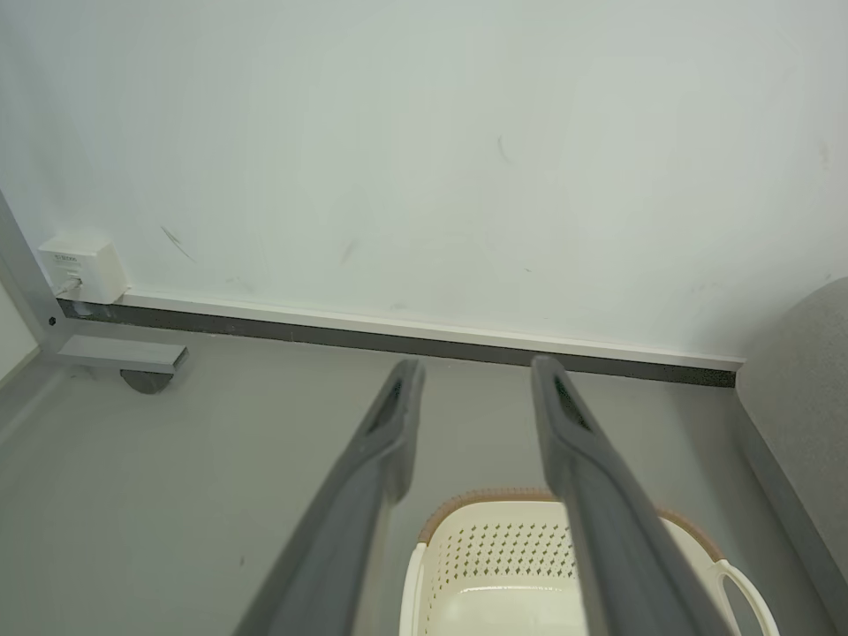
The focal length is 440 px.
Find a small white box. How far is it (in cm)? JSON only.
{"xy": [79, 257], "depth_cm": 63.0}
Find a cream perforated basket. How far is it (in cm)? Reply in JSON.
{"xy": [490, 586], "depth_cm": 49.4}
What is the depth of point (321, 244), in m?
0.666
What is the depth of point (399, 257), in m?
0.678
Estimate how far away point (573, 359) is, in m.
0.791
